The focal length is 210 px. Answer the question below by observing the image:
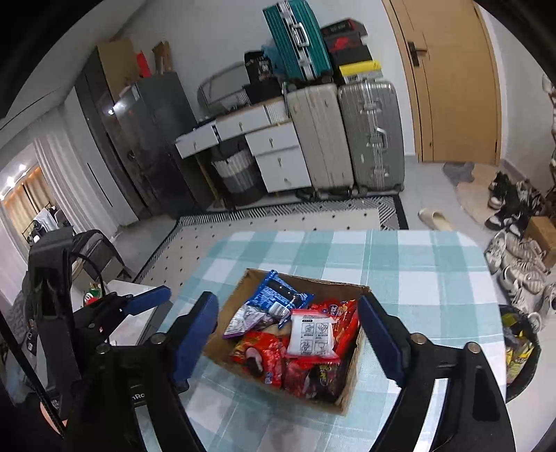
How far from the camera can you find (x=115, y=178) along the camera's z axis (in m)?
2.125

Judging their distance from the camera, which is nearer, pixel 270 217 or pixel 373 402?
pixel 373 402

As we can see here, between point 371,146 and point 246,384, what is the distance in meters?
1.433

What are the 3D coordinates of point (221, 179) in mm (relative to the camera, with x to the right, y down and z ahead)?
(-631, -577, 1892)

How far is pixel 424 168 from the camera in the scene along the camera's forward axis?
1.540 metres

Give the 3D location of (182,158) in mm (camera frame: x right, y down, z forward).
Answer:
(-996, -776, 1730)

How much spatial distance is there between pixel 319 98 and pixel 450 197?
3.745 ft

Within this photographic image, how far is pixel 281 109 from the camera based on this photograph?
4.058 ft

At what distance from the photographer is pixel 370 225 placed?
49.08 inches

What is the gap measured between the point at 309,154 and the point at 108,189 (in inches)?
116.20

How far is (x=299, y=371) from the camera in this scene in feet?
0.754

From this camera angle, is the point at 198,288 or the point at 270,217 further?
the point at 270,217

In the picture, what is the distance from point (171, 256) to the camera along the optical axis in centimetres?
169.9

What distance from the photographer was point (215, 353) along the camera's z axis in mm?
273

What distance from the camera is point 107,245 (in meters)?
1.435

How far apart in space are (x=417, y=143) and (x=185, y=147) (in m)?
2.070

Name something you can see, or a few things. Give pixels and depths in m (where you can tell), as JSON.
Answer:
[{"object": "table", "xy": [417, 271], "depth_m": 0.366}, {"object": "white-backed packet", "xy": [313, 334], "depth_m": 0.238}, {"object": "bin", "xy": [518, 355]}]

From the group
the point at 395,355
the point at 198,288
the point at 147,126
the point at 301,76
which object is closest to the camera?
the point at 395,355
